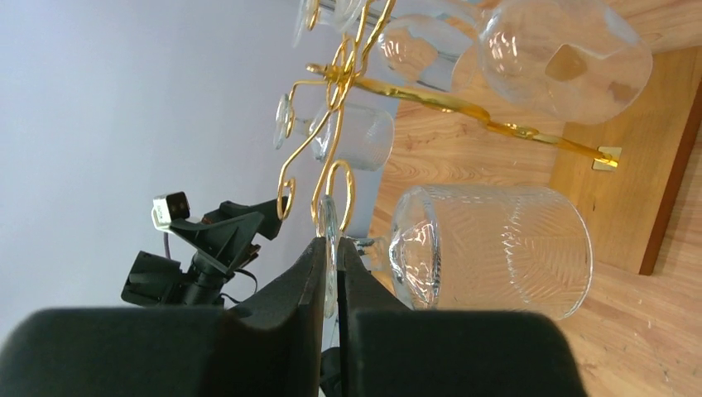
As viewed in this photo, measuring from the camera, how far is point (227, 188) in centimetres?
84.5

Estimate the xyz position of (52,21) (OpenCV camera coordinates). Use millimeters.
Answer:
(-572, -340, 684)

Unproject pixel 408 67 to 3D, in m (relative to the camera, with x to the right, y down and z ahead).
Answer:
(0.063, -0.133, 0.367)

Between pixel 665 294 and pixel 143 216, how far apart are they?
2.904 ft

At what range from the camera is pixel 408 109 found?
0.840m

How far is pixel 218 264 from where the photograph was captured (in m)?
0.456

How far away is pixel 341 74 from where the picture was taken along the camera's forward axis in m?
0.265

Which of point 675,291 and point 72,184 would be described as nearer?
point 675,291

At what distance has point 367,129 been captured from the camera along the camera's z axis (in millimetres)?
377

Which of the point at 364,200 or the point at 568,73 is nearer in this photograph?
the point at 568,73

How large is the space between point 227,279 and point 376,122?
31.2cm

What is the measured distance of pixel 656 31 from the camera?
14.37 inches

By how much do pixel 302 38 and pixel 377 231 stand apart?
497mm

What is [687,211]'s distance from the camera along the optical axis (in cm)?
31.4

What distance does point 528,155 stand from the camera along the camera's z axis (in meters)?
0.489

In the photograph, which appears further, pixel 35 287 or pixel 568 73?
pixel 35 287

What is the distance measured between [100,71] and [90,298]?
0.492 meters
